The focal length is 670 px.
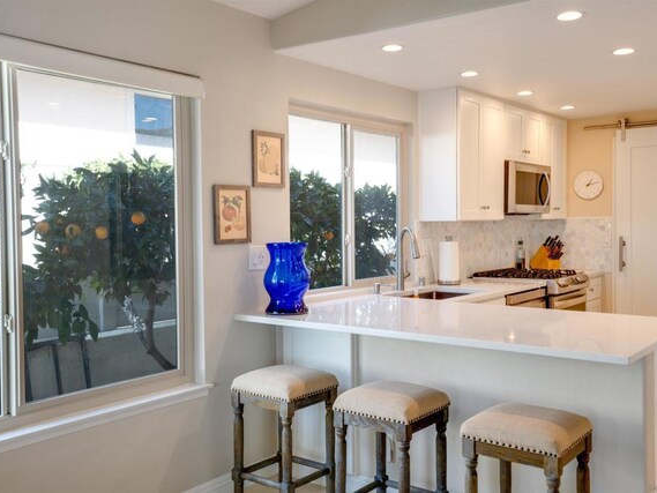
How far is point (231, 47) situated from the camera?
331 centimetres

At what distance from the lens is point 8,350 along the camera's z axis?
252 cm

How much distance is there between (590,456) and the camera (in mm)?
2567

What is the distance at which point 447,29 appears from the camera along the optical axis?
3111 mm

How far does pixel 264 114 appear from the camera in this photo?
3.49m

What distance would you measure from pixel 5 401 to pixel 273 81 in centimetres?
200

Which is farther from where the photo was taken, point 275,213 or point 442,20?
point 275,213

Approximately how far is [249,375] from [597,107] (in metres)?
3.89

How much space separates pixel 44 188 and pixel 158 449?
1.24 meters

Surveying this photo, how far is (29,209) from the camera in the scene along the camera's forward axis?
101 inches

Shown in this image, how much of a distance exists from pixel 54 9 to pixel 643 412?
268 centimetres

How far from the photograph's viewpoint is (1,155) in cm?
248

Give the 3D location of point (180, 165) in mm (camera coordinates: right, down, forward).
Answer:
(-697, -381, 3153)

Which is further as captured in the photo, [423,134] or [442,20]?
[423,134]

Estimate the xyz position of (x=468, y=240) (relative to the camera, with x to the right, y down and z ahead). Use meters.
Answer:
(1.11, -0.05, 5.27)

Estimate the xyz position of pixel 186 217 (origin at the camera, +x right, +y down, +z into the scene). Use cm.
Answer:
(-68, -14, 318)

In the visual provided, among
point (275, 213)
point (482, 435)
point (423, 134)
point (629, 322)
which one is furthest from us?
point (423, 134)

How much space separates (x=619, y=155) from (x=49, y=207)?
4876mm

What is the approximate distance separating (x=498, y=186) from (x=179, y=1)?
2.81 metres

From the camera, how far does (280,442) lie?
3372mm

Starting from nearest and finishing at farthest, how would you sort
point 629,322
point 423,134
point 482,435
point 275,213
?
point 482,435 < point 629,322 < point 275,213 < point 423,134

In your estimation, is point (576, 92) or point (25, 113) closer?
point (25, 113)

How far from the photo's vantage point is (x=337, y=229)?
13.8ft
